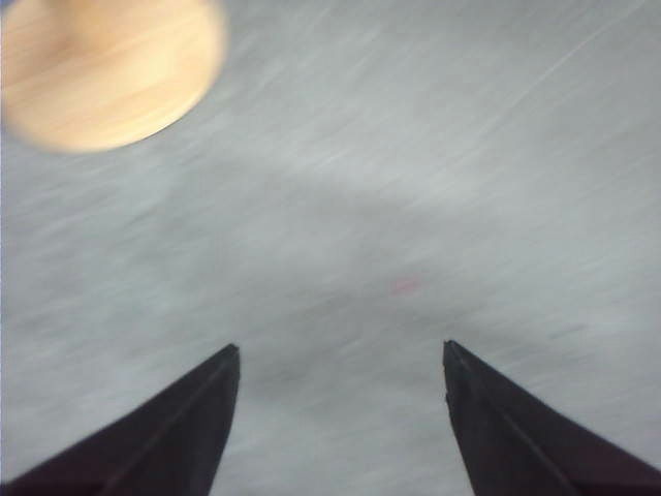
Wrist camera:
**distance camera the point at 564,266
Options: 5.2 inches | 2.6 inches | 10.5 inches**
10.5 inches

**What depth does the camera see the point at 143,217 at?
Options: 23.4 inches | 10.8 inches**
10.8 inches

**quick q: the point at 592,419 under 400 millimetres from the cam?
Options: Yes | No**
Yes

